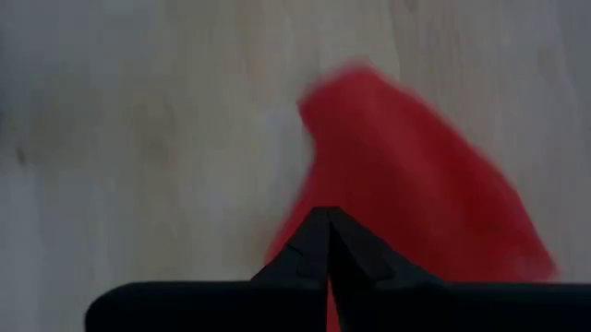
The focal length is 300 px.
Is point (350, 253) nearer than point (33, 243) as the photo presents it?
Yes

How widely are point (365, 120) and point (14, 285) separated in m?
0.212

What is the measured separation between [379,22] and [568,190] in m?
0.130

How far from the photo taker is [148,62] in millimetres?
171

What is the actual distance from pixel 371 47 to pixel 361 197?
82 mm

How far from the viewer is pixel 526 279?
145 millimetres

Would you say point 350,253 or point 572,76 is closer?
point 350,253

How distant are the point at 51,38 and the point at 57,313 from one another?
6.20 inches

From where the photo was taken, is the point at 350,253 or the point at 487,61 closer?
the point at 350,253

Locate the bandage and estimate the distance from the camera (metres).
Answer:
(416,184), 0.151 metres

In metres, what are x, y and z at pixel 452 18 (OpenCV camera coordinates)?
(0.085, -0.081, 0.162)

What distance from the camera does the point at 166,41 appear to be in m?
0.171

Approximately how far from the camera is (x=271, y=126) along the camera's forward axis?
0.535ft

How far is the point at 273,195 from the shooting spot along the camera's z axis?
0.160 m

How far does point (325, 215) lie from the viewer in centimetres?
9.6

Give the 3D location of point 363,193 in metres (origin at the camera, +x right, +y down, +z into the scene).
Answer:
(0.034, 0.013, 0.154)

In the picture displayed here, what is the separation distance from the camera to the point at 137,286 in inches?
1.36

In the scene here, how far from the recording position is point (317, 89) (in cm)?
16.3
